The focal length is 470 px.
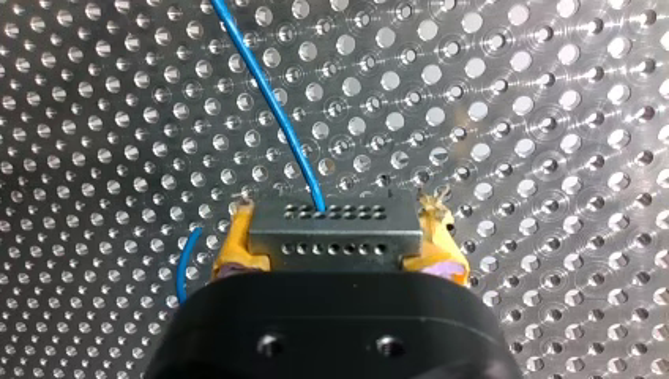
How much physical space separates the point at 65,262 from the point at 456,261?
0.992 feet

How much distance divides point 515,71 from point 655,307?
0.137 metres

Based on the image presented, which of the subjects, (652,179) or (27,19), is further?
(27,19)

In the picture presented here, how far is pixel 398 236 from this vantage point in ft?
0.398

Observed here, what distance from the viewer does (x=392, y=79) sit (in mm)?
233

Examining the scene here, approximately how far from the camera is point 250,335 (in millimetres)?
76

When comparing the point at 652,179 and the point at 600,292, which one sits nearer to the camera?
the point at 652,179

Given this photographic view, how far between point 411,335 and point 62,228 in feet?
1.028

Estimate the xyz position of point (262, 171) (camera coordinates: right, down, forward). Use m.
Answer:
(-0.040, -0.013, 0.268)

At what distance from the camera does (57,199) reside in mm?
313

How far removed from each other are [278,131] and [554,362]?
195mm

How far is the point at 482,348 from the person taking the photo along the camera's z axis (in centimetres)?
7.4

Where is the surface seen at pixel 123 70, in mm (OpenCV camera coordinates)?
(-119, -71, 270)

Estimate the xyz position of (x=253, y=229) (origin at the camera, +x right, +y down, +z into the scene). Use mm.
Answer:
(-21, 9, 125)

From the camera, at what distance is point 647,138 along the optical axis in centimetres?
21.2

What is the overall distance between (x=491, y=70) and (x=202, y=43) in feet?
0.486

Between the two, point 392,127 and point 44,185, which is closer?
point 392,127

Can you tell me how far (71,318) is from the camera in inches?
13.70

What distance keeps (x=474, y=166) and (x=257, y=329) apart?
183 millimetres

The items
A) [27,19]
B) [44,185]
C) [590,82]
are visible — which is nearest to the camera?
[590,82]

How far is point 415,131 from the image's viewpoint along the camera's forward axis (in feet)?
0.779

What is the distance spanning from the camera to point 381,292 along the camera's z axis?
84mm

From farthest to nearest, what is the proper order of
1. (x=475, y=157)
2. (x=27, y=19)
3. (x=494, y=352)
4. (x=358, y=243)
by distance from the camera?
(x=27, y=19), (x=475, y=157), (x=358, y=243), (x=494, y=352)
